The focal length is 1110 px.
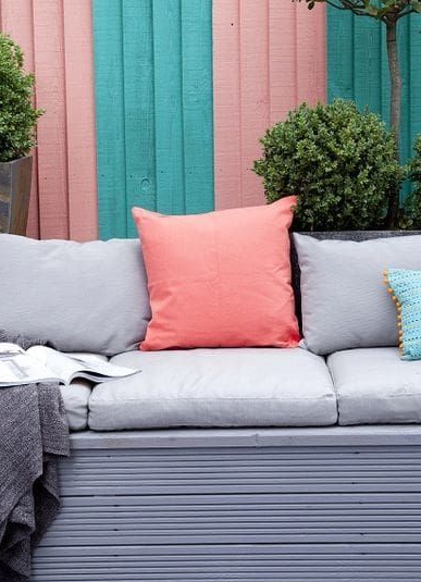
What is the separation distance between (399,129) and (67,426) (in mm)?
2214

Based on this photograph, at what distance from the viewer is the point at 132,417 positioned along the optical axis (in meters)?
3.04

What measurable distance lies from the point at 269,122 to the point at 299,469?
2042 mm

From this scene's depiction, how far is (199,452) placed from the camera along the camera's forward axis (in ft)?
9.87

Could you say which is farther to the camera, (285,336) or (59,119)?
(59,119)

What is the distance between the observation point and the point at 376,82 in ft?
15.3

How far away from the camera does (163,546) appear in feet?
9.83

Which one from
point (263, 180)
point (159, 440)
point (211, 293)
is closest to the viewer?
point (159, 440)

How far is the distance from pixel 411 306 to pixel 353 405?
1.73 feet

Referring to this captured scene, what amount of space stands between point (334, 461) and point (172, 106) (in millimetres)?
2145

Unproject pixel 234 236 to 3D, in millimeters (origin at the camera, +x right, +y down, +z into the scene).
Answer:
(80, -181, 3712)

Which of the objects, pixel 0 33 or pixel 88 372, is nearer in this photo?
pixel 88 372

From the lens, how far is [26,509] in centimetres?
293

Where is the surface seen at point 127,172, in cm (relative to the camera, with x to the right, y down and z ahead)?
(-35, -50, 470)

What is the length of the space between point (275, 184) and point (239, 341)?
722 mm

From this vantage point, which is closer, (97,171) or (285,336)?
(285,336)

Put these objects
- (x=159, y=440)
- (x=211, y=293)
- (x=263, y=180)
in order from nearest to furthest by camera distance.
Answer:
(x=159, y=440)
(x=211, y=293)
(x=263, y=180)

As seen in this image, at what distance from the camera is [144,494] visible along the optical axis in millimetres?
3010

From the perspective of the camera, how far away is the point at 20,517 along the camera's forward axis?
9.54ft

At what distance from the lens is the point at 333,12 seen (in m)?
4.63

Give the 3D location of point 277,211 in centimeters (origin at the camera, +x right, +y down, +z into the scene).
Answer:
(23, -27, 382)

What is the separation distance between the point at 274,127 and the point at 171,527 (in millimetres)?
1693

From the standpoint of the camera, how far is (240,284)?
3.65 meters
